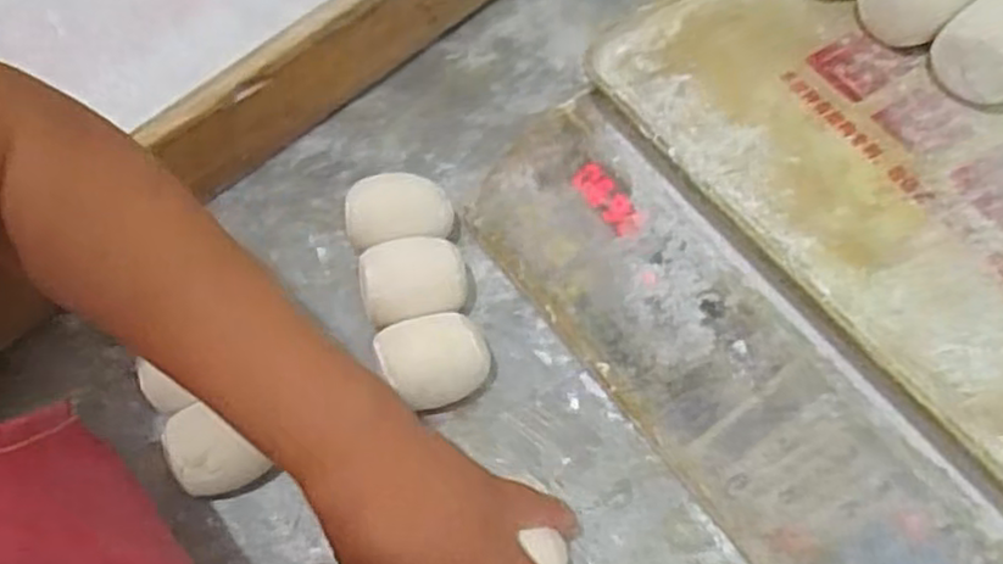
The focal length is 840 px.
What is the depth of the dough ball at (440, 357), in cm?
47.7
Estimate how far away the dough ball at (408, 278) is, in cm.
49.6
